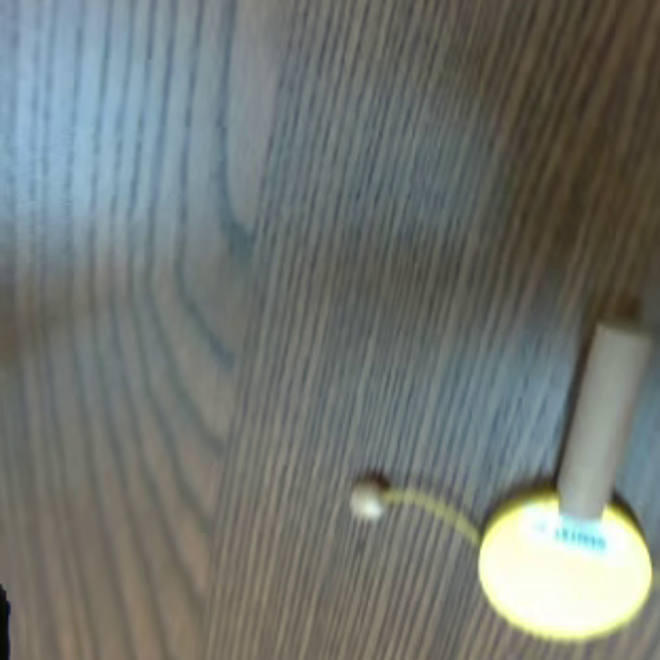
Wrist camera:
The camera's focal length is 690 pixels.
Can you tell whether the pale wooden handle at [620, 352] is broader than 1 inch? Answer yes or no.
no
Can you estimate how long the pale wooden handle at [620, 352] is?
2.2 inches
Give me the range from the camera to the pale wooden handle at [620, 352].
7.1 inches
